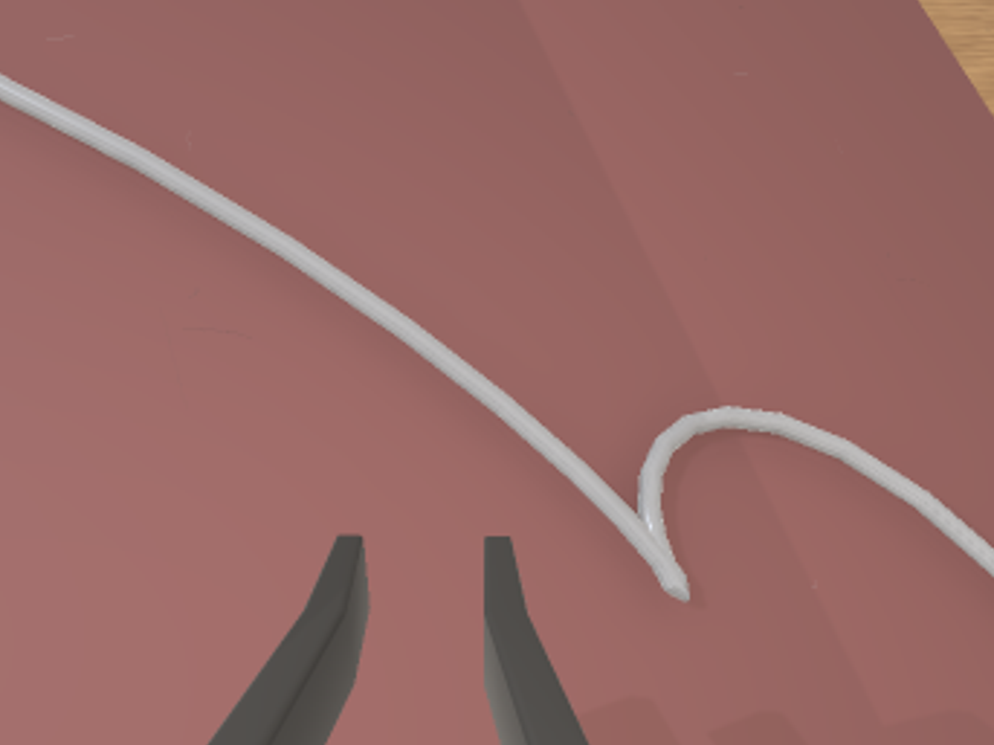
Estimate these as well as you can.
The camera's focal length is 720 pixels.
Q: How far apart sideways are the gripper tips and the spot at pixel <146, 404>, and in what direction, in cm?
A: left by 7.5
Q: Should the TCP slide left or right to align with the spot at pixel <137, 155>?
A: left
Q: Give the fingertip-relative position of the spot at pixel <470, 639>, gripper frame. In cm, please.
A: right by 0.7, then down by 4.9, then forward by 3.3
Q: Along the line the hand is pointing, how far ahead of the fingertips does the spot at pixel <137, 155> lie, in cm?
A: 11.8
